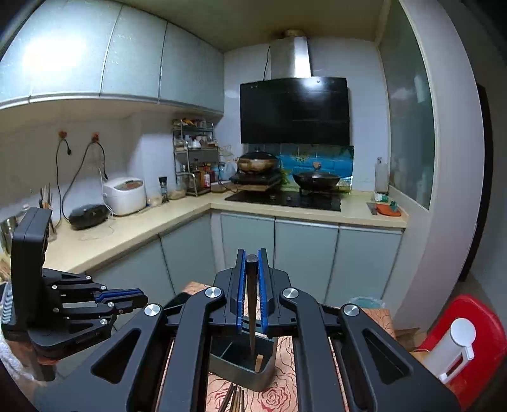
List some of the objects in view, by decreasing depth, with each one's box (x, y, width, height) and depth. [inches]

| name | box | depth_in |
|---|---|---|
| metal spice rack | [173, 119, 47, 78] | 52.5 |
| black range hood | [240, 77, 110, 69] | 47.9 |
| black pepper grinder | [158, 177, 11, 26] | 47.9 |
| black gas stove | [225, 190, 116, 21] | 46.9 |
| white thermos jug | [375, 157, 13, 36] | 45.4 |
| black wok | [292, 162, 48, 29] | 42.6 |
| white rice cooker | [103, 177, 43, 39] | 37.6 |
| dark gray utensil box | [209, 317, 69, 75] | 10.6 |

